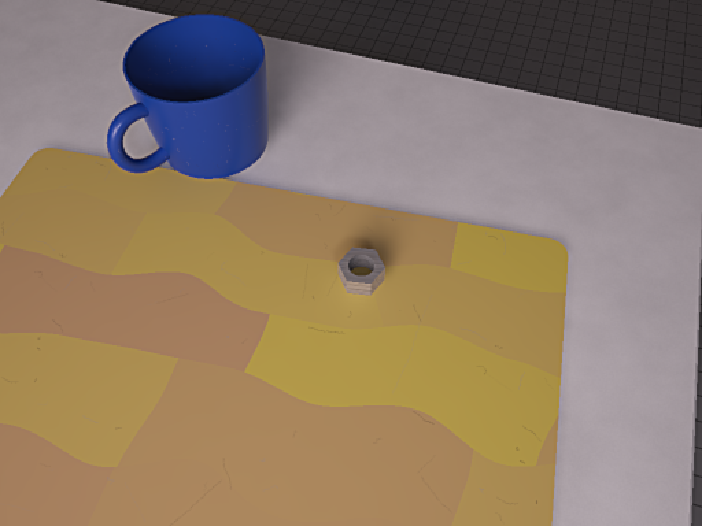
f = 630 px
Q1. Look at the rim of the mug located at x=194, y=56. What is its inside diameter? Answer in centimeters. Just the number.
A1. 8.8

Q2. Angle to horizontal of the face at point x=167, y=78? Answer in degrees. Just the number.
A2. 85

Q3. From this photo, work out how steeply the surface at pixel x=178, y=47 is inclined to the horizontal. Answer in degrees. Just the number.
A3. 86

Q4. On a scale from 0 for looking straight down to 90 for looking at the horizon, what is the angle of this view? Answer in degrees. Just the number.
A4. 35

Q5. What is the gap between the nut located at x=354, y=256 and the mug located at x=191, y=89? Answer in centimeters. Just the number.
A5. 10.9

